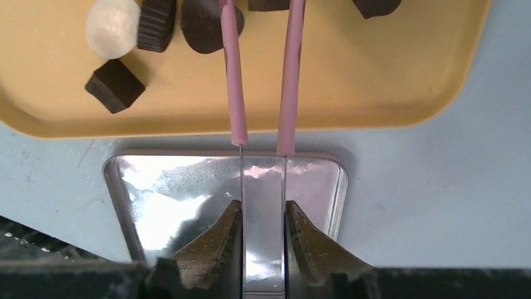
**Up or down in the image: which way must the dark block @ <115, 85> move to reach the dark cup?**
up

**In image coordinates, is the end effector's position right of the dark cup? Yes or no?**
yes

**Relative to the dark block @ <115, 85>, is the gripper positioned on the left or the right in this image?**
right

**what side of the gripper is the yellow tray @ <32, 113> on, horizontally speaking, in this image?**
left

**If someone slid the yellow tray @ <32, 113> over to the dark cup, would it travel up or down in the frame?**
up

